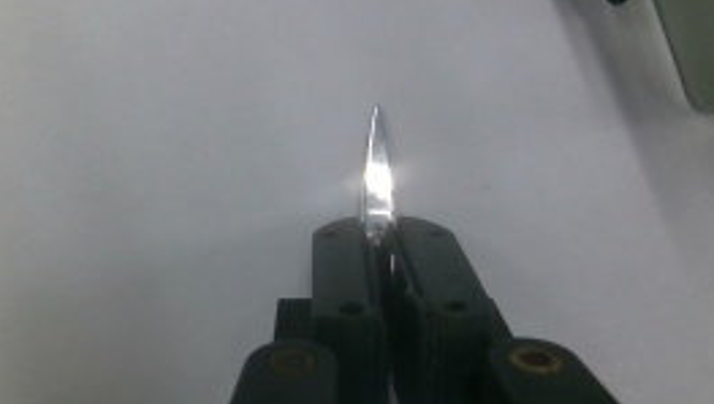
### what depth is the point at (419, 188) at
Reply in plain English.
The point at (419, 188) sits 4.6 inches from the camera.

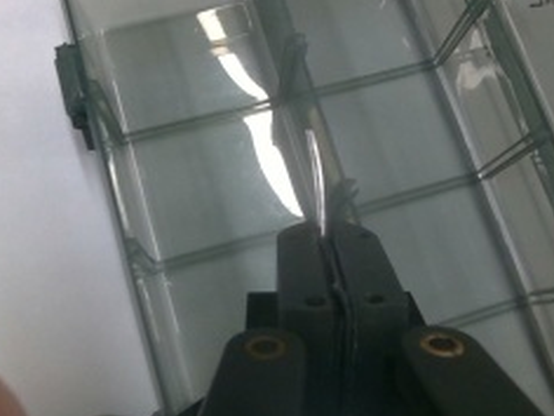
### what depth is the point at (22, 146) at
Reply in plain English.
The point at (22, 146) sits 7.4 inches from the camera.

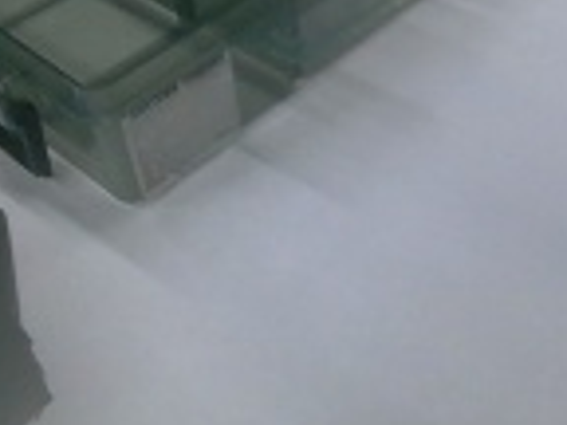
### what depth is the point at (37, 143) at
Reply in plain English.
The point at (37, 143) sits 8.9 inches from the camera.

